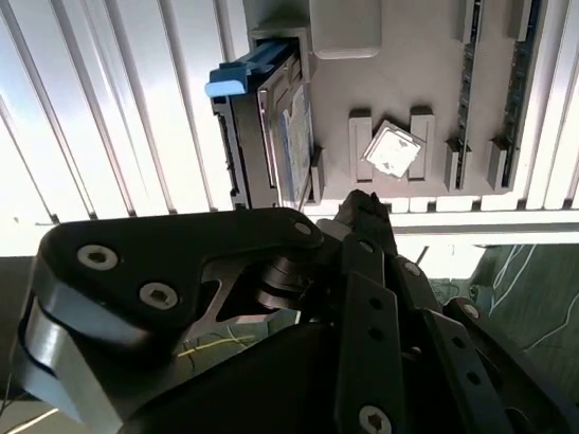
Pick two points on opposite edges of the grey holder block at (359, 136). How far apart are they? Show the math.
True span ≈ 5.6 cm
Opposite edges: (359, 111), (361, 182)
Apparent span = √((361 − 359)² + (182 − 111)²) = 71 px
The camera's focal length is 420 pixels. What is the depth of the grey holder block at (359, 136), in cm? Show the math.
Distance from the camera = focal length × true span ÷ apparent span = 420 × 5.6 ÷ 71 = 33.1 cm
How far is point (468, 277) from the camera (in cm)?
144.3
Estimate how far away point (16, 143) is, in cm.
35.9
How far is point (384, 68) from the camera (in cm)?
30.6
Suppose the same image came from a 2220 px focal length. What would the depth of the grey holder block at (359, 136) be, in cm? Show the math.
Distance from the camera = focal length × true span ÷ apparent span = 2220 × 5.6 ÷ 71 = 175.1 cm
